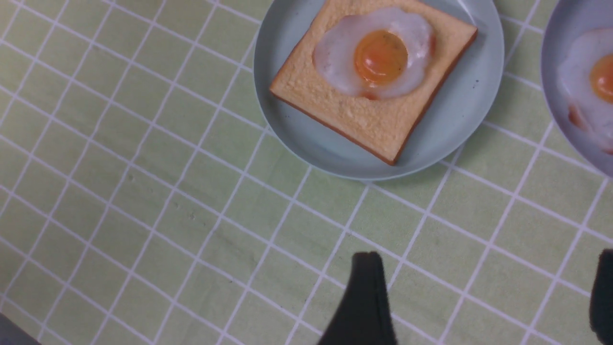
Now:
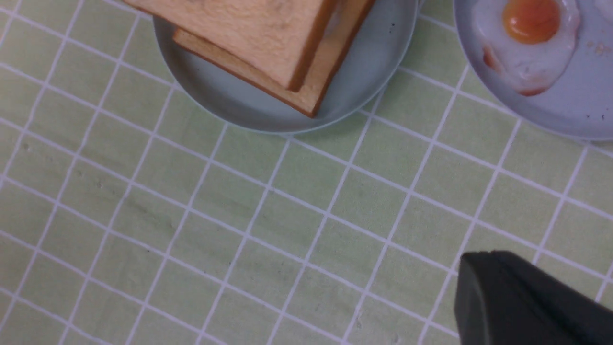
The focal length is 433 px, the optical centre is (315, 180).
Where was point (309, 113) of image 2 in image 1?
[390, 161]
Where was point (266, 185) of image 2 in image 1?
[344, 227]
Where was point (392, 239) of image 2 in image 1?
[469, 292]
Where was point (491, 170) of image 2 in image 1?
[575, 229]
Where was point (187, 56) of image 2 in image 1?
[279, 105]
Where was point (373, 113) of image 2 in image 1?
[453, 164]
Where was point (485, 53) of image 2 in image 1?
[571, 112]
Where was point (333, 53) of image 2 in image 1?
[417, 107]
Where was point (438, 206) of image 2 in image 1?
[518, 261]
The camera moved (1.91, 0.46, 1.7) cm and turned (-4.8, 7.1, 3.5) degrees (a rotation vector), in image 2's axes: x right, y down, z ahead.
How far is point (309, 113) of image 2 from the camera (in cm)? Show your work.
Match in image 1: (390, 161)
Lens distortion: small
Corrected for the turn = (390, 161) rotated by (4.8, -7.1, -3.5) degrees = (334, 122)
Disparity in x = 334 - 309 = 25 px
Pixels from centre = 334 - 315 = 19 px
Depth = (focal length · move right - pixels from centre · move ahead) / disparity = (433 · 1.91 - 19 · 1.7) / 25 = (827.03 - 32.3) / 25 = 794.73 / 25 = 31.8 cm
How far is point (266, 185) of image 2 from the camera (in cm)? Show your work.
Match in image 1: (344, 227)
Lens distortion: small
Corrected for the turn = (344, 227) rotated by (4.8, -7.1, -3.5) degrees = (292, 190)
Disparity in x = 292 - 266 = 26 px
Pixels from centre = 292 - 315 = -23 px
Depth = (focal length · move right - pixels from centre · move ahead) / disparity = (433 · 1.91 - (-23) · 1.7) / 26 = (827.03 - (-39.1)) / 26 = 866.13 / 26 = 33.3 cm
